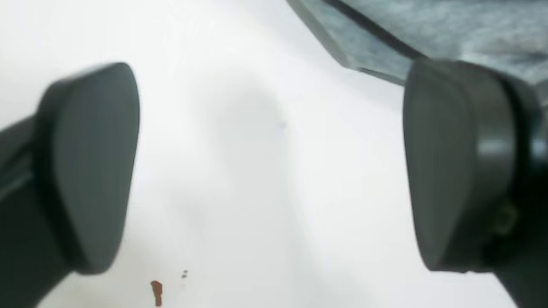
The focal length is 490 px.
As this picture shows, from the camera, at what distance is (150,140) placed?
0.194 meters

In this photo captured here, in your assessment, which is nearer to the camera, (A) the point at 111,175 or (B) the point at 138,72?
(A) the point at 111,175

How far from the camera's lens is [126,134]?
10.7 cm

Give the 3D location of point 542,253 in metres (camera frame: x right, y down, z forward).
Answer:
(0.041, 0.015, 0.076)

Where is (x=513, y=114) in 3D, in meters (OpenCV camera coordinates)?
(0.037, -0.006, 0.074)

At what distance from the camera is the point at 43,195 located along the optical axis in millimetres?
78

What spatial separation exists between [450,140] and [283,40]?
13.1 centimetres

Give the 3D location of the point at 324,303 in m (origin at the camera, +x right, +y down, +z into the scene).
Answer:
(0.018, 0.052, 0.175)

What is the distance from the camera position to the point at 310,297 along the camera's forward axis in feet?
0.577

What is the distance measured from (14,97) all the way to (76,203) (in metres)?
0.144

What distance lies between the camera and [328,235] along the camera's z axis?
18.1cm

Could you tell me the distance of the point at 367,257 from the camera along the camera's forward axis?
0.179 m

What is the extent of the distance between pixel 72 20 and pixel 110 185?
0.141 m

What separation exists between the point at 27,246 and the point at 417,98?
7.3cm

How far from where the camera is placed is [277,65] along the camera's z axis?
20.0 centimetres

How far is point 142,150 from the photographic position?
7.62 inches

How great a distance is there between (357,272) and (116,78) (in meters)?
0.114

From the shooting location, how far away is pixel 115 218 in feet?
0.331

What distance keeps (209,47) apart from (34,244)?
0.450 feet

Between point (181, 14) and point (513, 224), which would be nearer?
point (513, 224)
